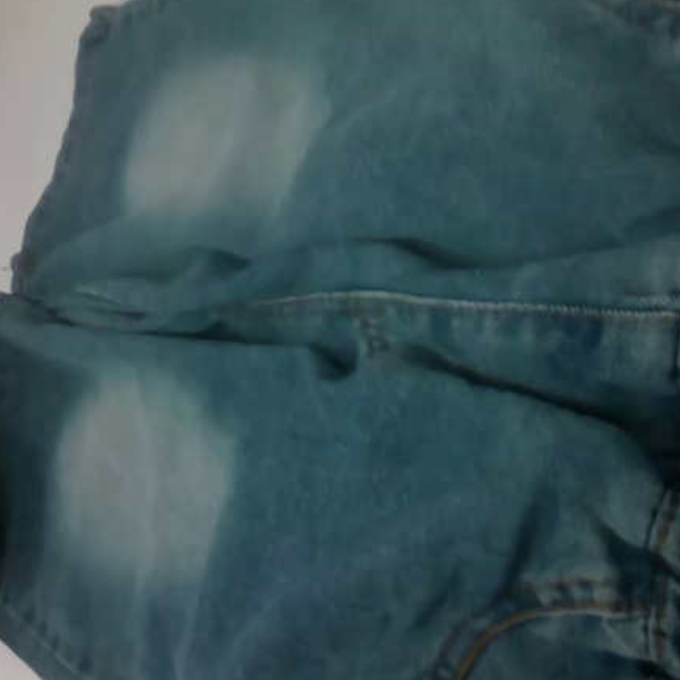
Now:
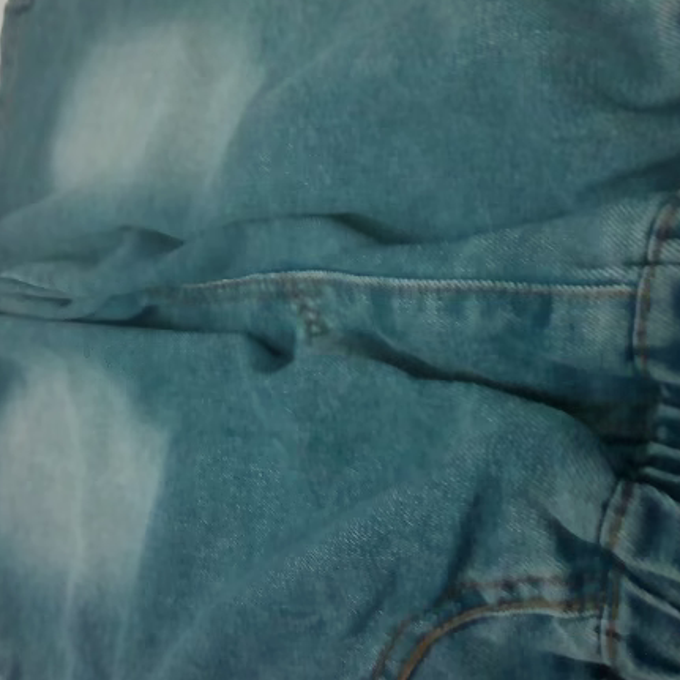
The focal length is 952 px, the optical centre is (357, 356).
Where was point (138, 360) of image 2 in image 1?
[208, 371]
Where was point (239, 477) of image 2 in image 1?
[304, 480]
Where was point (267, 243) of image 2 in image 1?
[333, 265]
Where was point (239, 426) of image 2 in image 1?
[304, 433]
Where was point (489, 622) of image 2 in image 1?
[544, 621]
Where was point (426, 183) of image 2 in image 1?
[485, 214]
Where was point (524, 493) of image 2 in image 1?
[579, 501]
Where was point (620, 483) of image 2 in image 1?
[668, 492]
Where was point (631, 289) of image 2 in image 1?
[677, 315]
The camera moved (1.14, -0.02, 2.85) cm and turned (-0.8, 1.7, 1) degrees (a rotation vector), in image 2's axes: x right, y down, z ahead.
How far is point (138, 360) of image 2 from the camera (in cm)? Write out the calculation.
Same point in image 1: (208, 371)
Lens distortion: small
Corrected for the turn = (208, 371) rotated by (0.8, -1.7, -1) degrees = (179, 361)
Disparity in x = 179 - 138 = 41 px
Pixels from centre = 179 - 357 = -178 px
Depth = (focal length · move right - pixels from centre · move ahead) / disparity = (952 · 1.14 - (-178) · 2.85) / 41 = (1085.28 - (-507.3)) / 41 = 1592.58 / 41 = 38.8 cm
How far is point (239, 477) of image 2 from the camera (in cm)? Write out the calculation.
Same point in image 1: (304, 480)
Lens distortion: small
Corrected for the turn = (304, 480) rotated by (0.8, -1.7, -1) degrees = (278, 468)
Disparity in x = 278 - 239 = 39 px
Pixels from centre = 278 - 357 = -79 px
Depth = (focal length · move right - pixels from centre · move ahead) / disparity = (952 · 1.14 - (-79) · 2.85) / 39 = (1085.28 - (-225.15)) / 39 = 1310.43 / 39 = 33.6 cm
